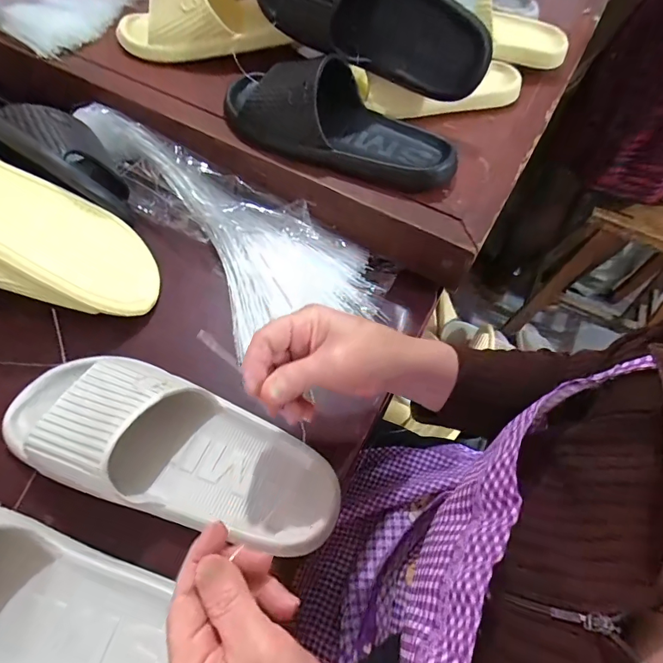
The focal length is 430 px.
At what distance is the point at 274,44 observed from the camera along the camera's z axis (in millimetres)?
525

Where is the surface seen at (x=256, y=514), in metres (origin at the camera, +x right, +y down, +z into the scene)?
(-0.058, 0.143, 0.335)

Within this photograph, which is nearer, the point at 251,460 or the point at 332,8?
the point at 251,460

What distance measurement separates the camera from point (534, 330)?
1.309 m

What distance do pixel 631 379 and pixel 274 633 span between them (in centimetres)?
22.9

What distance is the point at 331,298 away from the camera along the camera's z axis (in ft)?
1.485

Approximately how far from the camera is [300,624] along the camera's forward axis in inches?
18.43

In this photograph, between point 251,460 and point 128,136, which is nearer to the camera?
point 251,460

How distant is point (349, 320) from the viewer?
1.008 feet

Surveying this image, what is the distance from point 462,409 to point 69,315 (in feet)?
1.236

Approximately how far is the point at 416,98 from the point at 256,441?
42.3 cm

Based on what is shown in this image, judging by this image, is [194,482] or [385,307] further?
[385,307]

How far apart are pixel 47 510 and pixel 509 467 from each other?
344 mm

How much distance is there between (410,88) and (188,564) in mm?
510

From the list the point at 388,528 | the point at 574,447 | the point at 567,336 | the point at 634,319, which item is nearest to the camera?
the point at 574,447

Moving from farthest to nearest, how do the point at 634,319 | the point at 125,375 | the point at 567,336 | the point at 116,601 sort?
1. the point at 567,336
2. the point at 634,319
3. the point at 125,375
4. the point at 116,601

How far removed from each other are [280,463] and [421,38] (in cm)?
43.6

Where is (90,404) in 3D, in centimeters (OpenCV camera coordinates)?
(-18.7, 5.7, 33.4)

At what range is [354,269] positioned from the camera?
18.67 inches

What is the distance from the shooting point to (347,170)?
453 millimetres

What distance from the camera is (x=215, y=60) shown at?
20.85 inches

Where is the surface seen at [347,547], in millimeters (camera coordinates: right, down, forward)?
(19, 255, 507)

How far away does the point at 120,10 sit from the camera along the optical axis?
0.597 metres
